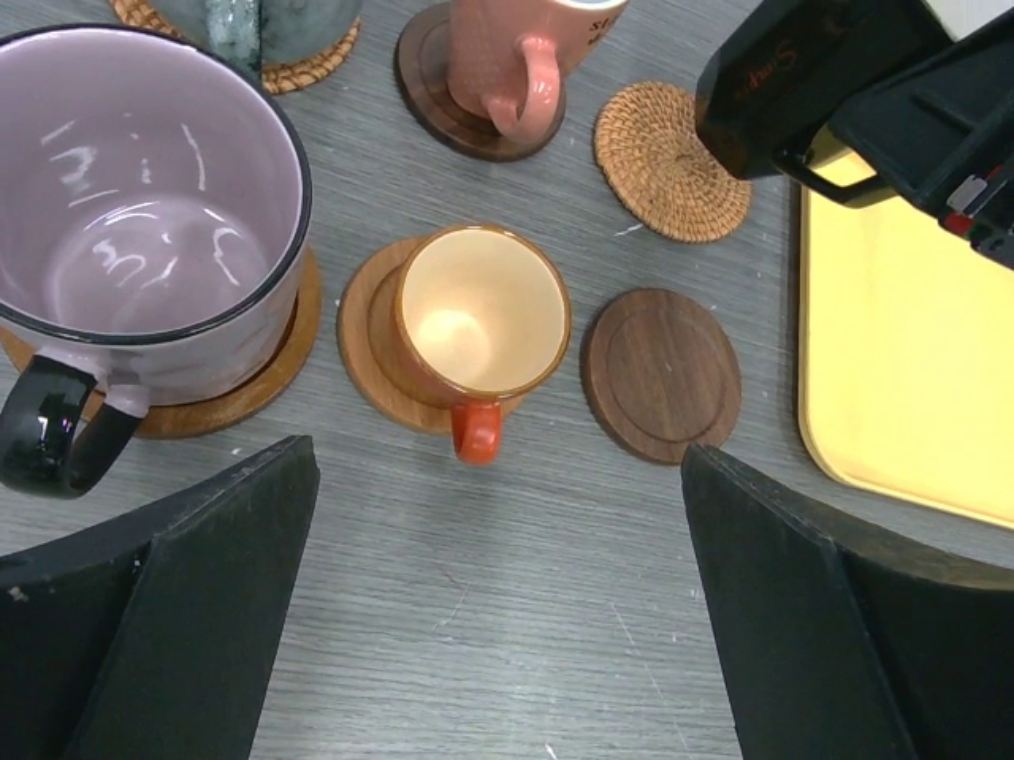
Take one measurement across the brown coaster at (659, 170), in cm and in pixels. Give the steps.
Actual size ~ 9.7 cm
Edges: (620, 93), (715, 238)
Apparent size = sqrt((715 - 620)**2 + (238 - 93)**2) = 173 px
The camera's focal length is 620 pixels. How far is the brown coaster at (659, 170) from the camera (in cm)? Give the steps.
Distance from the camera = focal length * actual size / apparent size = 620 * 9.7 / 173 = 34.8 cm
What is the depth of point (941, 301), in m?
0.401
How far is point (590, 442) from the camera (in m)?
0.288
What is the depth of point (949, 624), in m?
0.060
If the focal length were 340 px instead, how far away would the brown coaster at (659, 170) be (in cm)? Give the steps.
Distance from the camera = focal length * actual size / apparent size = 340 * 9.7 / 173 = 19.1 cm
